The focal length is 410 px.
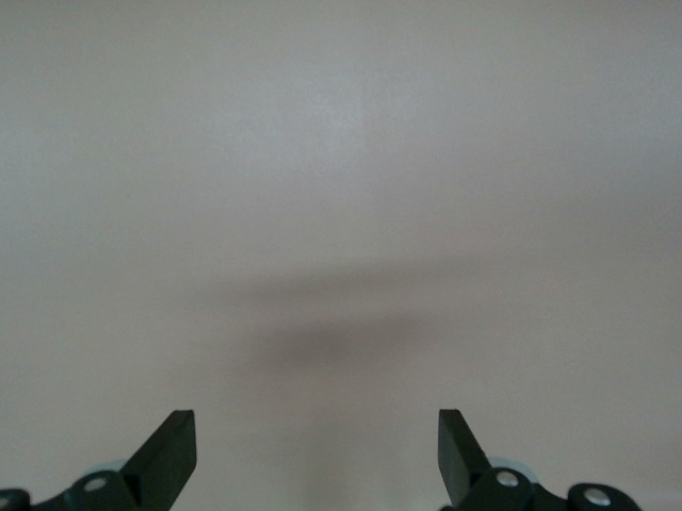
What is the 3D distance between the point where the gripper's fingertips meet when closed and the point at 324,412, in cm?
46.3

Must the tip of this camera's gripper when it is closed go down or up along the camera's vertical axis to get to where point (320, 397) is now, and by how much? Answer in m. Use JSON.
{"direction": "down", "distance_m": 0.136}

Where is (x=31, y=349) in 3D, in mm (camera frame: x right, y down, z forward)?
(-437, 125, 571)

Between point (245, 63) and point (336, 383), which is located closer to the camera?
point (245, 63)

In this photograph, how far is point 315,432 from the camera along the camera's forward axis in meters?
0.604

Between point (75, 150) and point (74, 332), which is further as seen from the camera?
point (74, 332)

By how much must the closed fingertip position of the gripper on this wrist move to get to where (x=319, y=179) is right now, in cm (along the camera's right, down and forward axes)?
(-2.2, -16.7, 37.3)

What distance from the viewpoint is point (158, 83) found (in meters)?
0.512

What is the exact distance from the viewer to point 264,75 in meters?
0.513

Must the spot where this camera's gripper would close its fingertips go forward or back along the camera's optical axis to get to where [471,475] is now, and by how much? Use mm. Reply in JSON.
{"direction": "back", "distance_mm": 52}

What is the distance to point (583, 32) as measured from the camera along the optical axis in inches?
20.13

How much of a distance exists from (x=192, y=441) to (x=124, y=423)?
54.3 cm

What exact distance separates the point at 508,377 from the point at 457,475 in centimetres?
52.4

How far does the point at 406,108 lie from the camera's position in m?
0.523

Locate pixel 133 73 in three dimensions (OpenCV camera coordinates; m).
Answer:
(-0.262, -0.232, 0.509)

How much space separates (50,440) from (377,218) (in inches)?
22.45

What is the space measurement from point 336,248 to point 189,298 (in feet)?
0.698

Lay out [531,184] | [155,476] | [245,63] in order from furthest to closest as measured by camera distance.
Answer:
1. [531,184]
2. [245,63]
3. [155,476]

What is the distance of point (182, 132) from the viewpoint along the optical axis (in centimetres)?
52.3

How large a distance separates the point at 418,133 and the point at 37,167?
491mm

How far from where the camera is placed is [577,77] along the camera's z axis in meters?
0.521

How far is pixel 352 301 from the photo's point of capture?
569 millimetres

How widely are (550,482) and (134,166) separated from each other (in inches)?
29.63

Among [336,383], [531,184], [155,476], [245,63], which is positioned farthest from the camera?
[336,383]

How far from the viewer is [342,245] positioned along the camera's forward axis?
0.554 m

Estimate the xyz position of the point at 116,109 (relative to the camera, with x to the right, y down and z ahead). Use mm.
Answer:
(-287, -191, 516)

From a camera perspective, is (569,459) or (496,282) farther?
(569,459)
